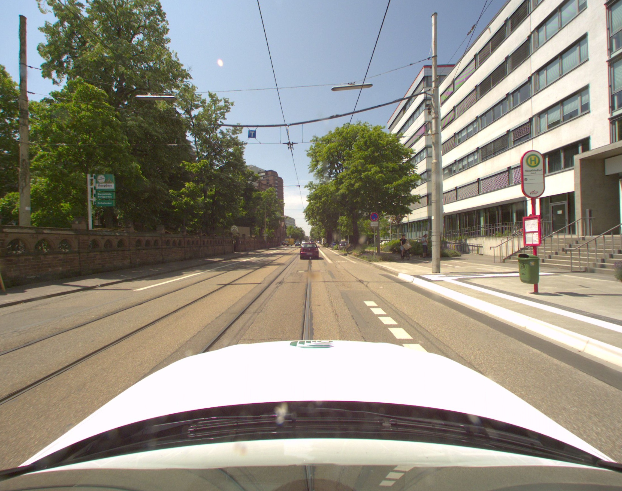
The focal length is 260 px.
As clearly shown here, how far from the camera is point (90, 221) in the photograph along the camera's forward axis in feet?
46.1

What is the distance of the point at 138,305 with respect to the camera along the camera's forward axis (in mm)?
6694

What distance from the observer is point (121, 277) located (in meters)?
12.8

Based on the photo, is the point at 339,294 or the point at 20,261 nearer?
the point at 339,294

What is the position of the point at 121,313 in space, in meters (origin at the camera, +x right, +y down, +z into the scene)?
(-4.35, 1.54, 6.03)

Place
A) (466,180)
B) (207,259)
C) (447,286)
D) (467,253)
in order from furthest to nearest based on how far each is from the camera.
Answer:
(466,180)
(207,259)
(467,253)
(447,286)

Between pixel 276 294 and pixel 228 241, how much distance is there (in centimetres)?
3009

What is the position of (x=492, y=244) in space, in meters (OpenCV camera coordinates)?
(12.64, -0.06, 18.65)

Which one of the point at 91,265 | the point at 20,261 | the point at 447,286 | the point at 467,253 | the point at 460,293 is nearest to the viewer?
the point at 460,293

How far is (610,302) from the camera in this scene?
18.3ft

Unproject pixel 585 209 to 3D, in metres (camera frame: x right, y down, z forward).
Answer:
(14.34, -1.87, 13.98)

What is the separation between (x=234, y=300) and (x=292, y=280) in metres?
3.70

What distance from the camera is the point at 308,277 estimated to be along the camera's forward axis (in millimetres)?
11432

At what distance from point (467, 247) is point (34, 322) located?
24582 mm

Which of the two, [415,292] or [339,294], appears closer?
[339,294]

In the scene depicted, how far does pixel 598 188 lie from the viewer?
13994mm

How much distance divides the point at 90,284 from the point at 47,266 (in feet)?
7.95

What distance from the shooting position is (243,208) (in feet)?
184

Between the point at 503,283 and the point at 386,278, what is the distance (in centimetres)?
395

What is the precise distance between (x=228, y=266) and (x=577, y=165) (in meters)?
20.7

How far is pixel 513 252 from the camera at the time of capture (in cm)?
1420

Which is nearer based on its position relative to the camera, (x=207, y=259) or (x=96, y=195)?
(x=96, y=195)

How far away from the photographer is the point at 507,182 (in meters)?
22.7
